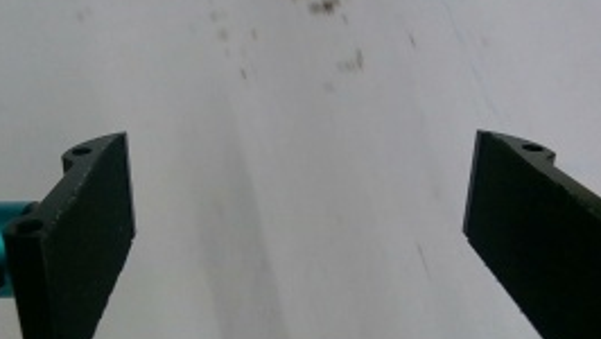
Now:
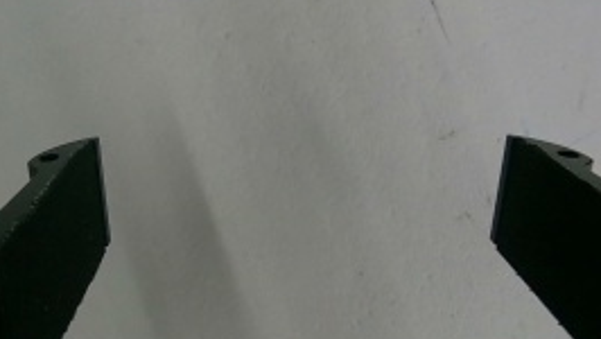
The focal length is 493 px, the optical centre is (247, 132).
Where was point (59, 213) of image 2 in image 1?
on the gripper
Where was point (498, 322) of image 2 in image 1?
out of view
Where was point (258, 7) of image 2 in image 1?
[285, 243]
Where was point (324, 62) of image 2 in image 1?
[330, 288]
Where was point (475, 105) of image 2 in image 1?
[448, 332]
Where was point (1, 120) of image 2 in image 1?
hidden
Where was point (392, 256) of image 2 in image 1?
out of view
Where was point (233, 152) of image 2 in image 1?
out of view
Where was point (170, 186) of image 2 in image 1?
out of view
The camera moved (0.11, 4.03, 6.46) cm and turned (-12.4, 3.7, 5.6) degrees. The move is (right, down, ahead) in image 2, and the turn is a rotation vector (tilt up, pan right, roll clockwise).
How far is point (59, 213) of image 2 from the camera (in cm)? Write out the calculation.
Same point in image 1: it moves with the camera, so can't triangulate
Depth by eye ~ 8.1 cm
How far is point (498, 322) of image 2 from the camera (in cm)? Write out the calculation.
Same point in image 1: out of view, so can't triangulate
Depth by eye ~ 16.5 cm
